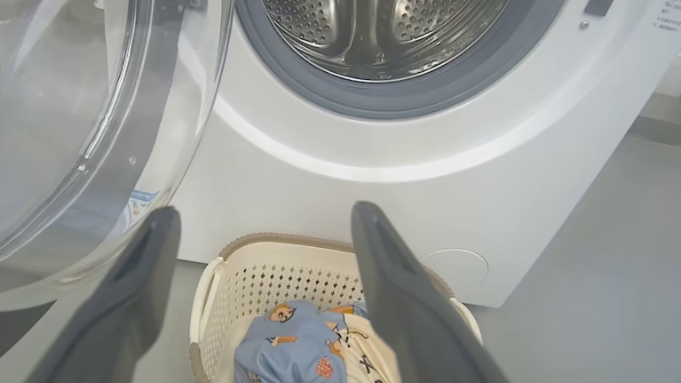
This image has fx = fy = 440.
closest to cam between the point at (456, 232) and the point at (661, 363)?
[a] the point at (456, 232)
[b] the point at (661, 363)
[a]
Give an estimate of the distance between the point at (217, 208) and the point at (634, 6).
[a] 19.2 in
[b] 31.9 in
[c] 11.6 in
[d] 7.0 in
[a]
Check which of the point at (217, 208) and the point at (583, 244) is farther from the camera.
[a] the point at (583, 244)
[b] the point at (217, 208)
[a]
How far does the point at (634, 6) lie from the point of view of this shot?
[a] 35.4 in
[b] 16.8 in
[b]
The point at (198, 253) vs the point at (514, 24), which is nearer the lens?
[a] the point at (198, 253)
[b] the point at (514, 24)
[b]
Calculate the distance from the point at (583, 244) to the point at (661, 363).
[a] 4.9 in
[b] 9.3 in
[b]
